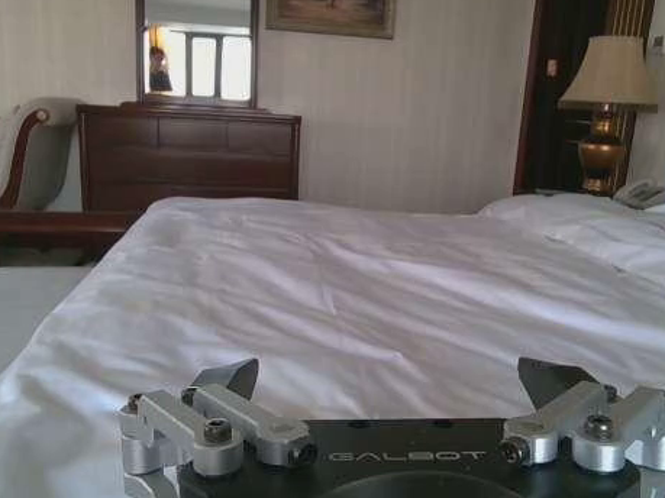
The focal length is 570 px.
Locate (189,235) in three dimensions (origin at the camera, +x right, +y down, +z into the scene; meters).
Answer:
(-0.321, -0.031, 1.301)

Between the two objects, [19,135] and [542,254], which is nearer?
[542,254]

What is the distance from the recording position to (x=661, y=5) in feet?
8.33

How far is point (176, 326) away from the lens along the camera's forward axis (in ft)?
2.48

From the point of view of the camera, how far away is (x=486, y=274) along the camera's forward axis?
3.449ft

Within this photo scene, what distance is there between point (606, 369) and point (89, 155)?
2.88 metres

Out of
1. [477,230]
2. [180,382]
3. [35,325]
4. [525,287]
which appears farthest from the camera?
[477,230]

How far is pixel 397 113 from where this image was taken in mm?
3698

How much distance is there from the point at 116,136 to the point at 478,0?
7.814 feet

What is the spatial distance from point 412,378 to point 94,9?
131.60 inches

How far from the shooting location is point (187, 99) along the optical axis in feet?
11.22

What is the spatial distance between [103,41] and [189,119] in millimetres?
796

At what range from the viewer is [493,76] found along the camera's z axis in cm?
373.9

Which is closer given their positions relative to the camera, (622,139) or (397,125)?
(622,139)

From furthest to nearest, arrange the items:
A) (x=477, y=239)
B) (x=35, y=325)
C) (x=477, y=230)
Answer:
1. (x=477, y=230)
2. (x=477, y=239)
3. (x=35, y=325)

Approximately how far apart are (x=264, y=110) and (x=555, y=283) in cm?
255.3

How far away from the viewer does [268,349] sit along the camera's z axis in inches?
27.60

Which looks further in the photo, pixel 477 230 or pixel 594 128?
pixel 594 128

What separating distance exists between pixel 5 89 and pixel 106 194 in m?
0.94

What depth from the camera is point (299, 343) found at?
72.3cm

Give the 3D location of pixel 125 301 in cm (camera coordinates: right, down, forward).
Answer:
(-30.3, 7.8, 85.5)

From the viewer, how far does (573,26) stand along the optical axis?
3.56 metres

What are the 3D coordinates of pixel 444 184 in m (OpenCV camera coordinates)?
(0.762, -0.438, 3.854)
